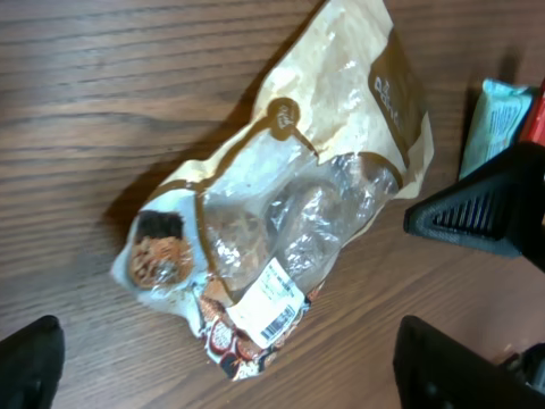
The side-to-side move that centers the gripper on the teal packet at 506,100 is 22.1 cm to the right.
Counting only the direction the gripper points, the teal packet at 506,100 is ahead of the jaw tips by 22.2 cm.
